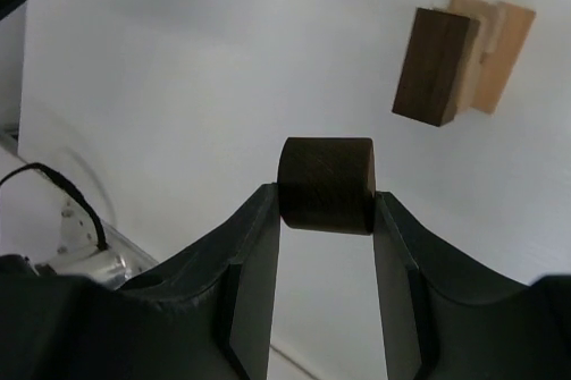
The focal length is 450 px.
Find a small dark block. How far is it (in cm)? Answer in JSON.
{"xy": [442, 36], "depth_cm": 23.5}
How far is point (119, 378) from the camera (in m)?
0.042
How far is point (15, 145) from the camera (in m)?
0.678
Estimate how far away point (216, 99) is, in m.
0.452
